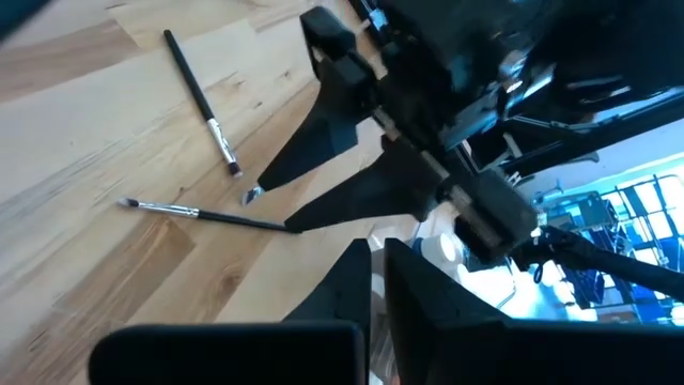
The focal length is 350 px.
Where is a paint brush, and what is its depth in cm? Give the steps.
Location: (200, 101)
Edges: (166, 30), (239, 177)
Size in the image = √((239 - 166)² + (177 - 30)²) = 164 px
True size ≈ 13.7 cm
Distance from the camera = focal length × true size / size in the image = 350 × 13.7 / 164 = 29.2 cm
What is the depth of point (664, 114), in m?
0.576
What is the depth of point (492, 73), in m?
0.153
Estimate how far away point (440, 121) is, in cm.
18.0
